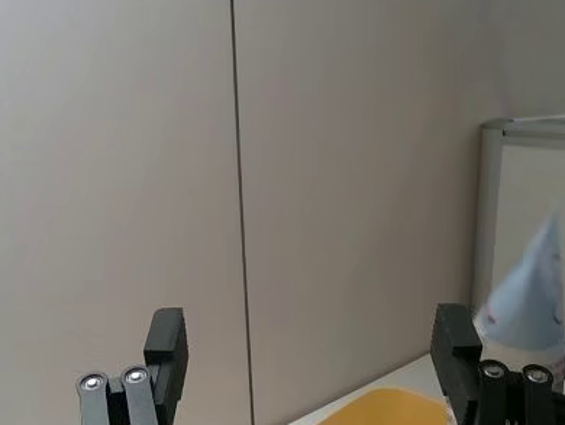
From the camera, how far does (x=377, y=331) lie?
869mm

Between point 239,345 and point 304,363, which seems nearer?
point 239,345

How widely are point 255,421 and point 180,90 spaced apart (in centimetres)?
43.2

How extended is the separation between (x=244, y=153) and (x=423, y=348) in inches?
21.34

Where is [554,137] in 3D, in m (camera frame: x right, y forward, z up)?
(0.397, 0.835, 0.110)

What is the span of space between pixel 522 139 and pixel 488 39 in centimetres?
16.1

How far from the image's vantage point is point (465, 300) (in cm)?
102.8

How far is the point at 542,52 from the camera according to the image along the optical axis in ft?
3.32

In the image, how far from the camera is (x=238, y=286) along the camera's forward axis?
0.66 meters

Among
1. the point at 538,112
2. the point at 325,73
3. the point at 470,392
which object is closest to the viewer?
the point at 470,392

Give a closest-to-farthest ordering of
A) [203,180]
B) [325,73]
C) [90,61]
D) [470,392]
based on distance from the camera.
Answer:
1. [470,392]
2. [90,61]
3. [203,180]
4. [325,73]

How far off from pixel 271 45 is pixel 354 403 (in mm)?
384

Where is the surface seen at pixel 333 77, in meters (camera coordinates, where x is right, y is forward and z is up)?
(0.061, 0.689, 0.159)

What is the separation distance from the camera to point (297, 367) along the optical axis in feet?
2.52

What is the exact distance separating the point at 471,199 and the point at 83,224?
0.67 meters

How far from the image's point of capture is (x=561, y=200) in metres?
0.85

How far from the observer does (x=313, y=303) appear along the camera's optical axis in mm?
758

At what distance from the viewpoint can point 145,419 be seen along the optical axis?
0.490 feet

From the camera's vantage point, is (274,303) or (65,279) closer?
(65,279)

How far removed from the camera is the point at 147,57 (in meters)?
0.53

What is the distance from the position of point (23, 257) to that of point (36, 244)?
0.050 feet

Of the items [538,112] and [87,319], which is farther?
[538,112]

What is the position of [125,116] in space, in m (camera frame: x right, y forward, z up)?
(-0.142, 0.525, 0.086)
